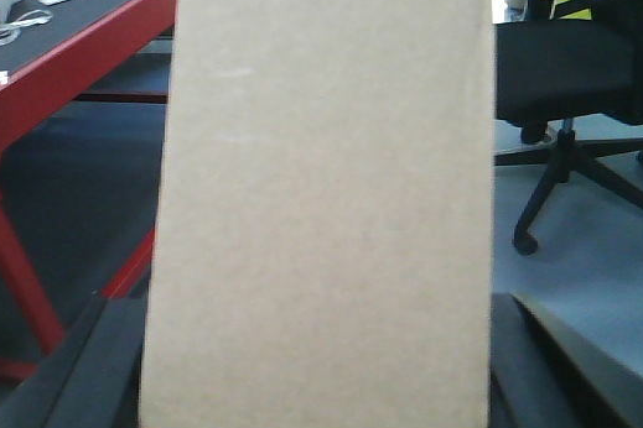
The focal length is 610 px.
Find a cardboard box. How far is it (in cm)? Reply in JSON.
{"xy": [323, 191], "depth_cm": 8.5}
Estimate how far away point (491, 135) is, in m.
0.086
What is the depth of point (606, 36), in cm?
165.4
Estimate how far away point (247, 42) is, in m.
0.089
